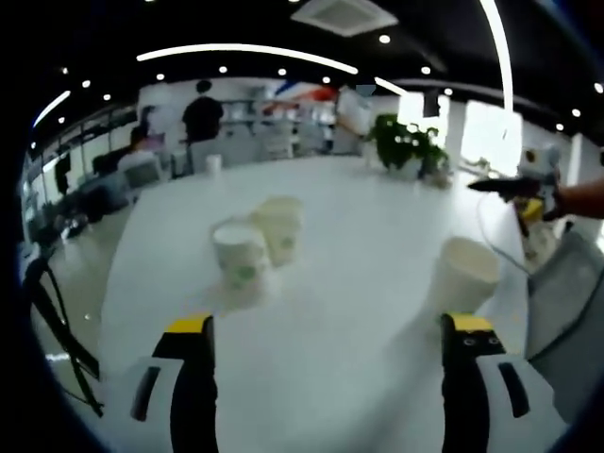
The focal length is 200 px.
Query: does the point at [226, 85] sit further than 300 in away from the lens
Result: no
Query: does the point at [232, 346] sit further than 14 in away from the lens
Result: no
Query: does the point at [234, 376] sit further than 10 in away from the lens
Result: no
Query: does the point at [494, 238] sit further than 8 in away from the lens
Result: yes
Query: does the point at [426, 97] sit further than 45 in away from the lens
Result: yes
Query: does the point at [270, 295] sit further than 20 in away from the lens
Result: no
